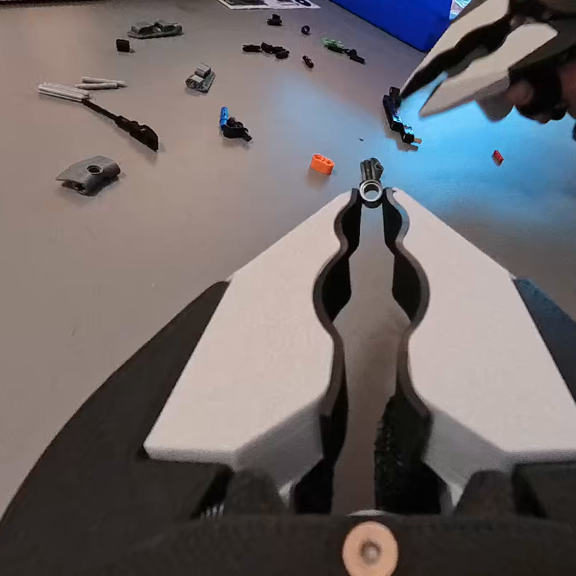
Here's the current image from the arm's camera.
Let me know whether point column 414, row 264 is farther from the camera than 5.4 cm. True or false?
true
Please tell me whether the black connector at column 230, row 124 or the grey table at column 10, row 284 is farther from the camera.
black connector
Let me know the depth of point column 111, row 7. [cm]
39.1
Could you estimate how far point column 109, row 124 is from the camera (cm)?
28.4
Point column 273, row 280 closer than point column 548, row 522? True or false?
false
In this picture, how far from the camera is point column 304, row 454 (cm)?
7.4
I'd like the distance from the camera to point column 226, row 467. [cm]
6.8
